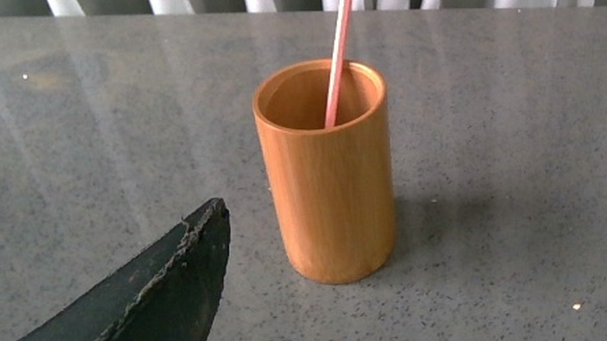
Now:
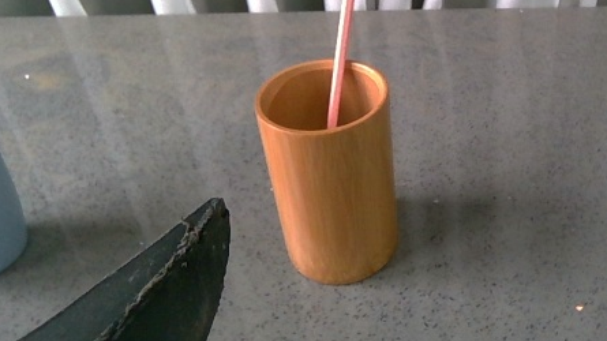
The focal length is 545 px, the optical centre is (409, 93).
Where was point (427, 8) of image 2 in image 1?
[425, 8]
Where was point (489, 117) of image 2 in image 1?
[486, 117]
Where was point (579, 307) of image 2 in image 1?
[576, 306]
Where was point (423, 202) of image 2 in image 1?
[421, 201]
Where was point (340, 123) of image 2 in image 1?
[338, 122]
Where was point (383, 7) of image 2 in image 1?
[382, 7]
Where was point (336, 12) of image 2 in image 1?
[334, 12]
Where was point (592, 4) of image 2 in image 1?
[590, 4]
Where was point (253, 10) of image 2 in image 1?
[251, 10]
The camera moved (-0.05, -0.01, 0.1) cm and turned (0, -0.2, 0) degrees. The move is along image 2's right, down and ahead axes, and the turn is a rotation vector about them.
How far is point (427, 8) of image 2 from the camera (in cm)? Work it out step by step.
In image 1: (425, 8)
Lens distortion: small
Corrected for the turn = (425, 8) rotated by (0, 0.2, 0) degrees = (427, 8)
Parallax in x = 427 - 427 = 0 px, too small to triangulate
Estimated depth ≈ 71.7 cm
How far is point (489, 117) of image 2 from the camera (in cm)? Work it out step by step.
In image 1: (486, 117)
Lens distortion: small
Corrected for the turn = (486, 117) rotated by (0, 0.2, 0) degrees = (488, 117)
Parallax in x = 488 - 489 = -1 px, too small to triangulate
Estimated depth ≈ 51.7 cm
